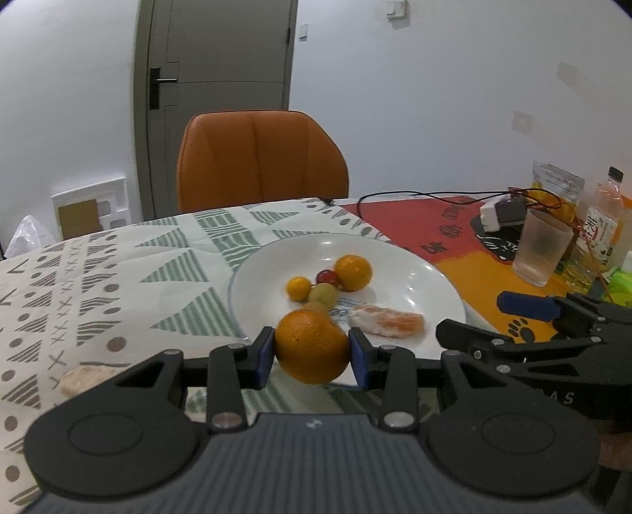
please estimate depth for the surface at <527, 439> 4.3 centimetres.
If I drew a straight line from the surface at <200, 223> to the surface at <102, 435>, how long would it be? 40.0 centimetres.
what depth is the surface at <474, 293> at 32.9 centimetres.
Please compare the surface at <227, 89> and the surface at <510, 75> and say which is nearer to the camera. The surface at <510, 75>.
